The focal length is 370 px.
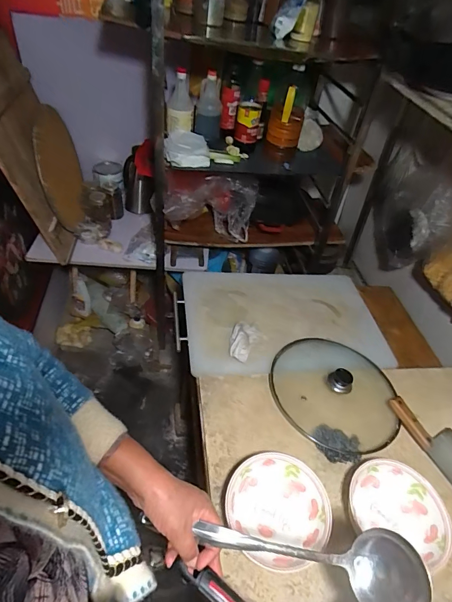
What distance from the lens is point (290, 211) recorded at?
155.0cm

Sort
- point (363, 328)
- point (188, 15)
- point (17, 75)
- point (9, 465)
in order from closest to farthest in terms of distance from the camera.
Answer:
1. point (9, 465)
2. point (363, 328)
3. point (188, 15)
4. point (17, 75)

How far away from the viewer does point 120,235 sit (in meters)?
1.656

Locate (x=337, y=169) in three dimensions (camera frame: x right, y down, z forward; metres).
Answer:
(0.371, -0.438, 1.218)

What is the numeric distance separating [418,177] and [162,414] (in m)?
1.271

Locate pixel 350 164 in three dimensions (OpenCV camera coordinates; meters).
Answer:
(0.462, -0.506, 1.351)

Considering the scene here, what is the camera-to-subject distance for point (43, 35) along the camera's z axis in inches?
53.28

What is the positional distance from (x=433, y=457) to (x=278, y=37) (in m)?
1.123

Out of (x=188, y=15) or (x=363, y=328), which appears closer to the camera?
(x=363, y=328)

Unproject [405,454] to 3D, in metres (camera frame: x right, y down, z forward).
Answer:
(0.372, 0.318, 0.757)

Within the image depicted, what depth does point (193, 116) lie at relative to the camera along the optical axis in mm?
1169

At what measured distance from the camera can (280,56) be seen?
952mm

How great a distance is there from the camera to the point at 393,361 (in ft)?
3.067

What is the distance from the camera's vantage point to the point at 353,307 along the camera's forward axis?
1.040 m

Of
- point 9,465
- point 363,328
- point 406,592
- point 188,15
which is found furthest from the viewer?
point 188,15

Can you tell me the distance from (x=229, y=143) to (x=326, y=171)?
339 millimetres

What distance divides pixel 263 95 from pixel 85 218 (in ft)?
2.747

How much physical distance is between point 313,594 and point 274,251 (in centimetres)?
121.1

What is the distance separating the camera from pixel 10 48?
124.3 cm

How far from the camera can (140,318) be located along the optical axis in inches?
64.91

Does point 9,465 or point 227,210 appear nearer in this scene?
point 9,465

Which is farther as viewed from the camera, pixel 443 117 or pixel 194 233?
pixel 194 233

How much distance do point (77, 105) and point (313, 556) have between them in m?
1.695
